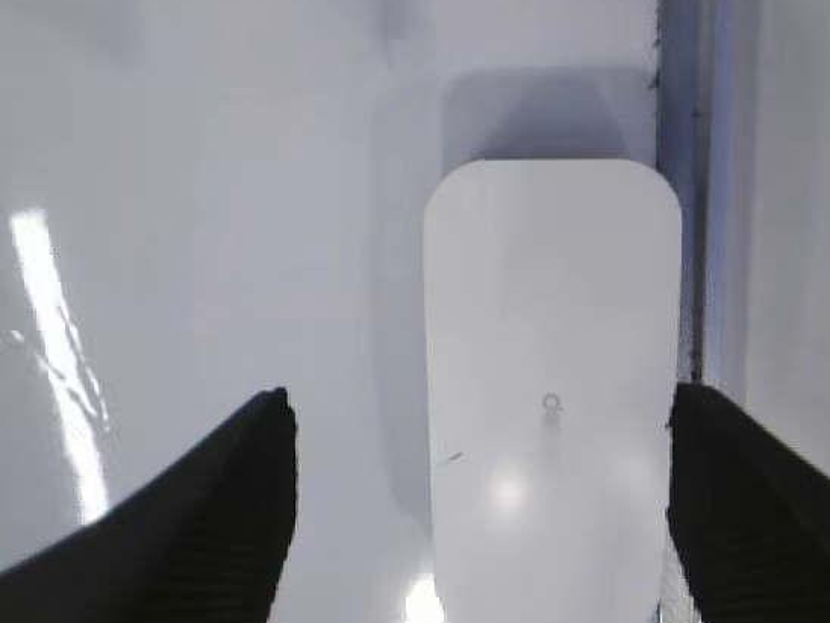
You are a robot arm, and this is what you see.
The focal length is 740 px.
what's the forward distance to the eraser seen at (553,399) from the fingertips along the approach axis
[cm] -> 5.6 centimetres
Is the eraser seen at (553,399) positioned to the left or right of the gripper in this frame? -> right
